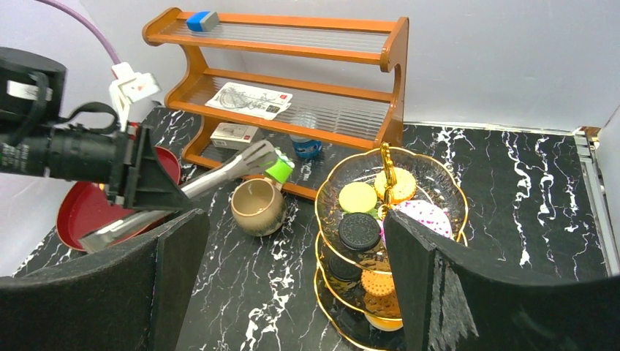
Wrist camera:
So is pixel (161,88) further from the camera than 22 in, would you say? (Y/N)
Y.
How far is pixel (468,36) from where the picture was taken (inches)? Round it. Reply in plain English.
The distance from the camera to pixel (468,36) is 23 in.
please estimate depth for pixel (487,203)
Give it in inches. Round it. Reply in plain English.
From the viewpoint of this photo, pixel (487,203) is 23 in away.
camera to pixel (439,309) distance pls
Give it in inches. Round it. Reply in plain English.
Pixel (439,309) appears at a camera distance of 3 in.
Seen from the camera, which is farther off, pixel (73,296) or pixel (514,245)? Reply in plain English.
From the camera's viewpoint, the farther of pixel (73,296) and pixel (514,245) is pixel (514,245).
Let me know the depth of pixel (406,260). Give it in inches. Round it. Reply in plain English.
From the lens, pixel (406,260) is about 5 in away.
For the log: distance between pixel (514,245) and pixel (468,36) (inches)? Round it. Reply in plain English.
In the real scene, pixel (514,245) and pixel (468,36) are separated by 15 in, point to point.
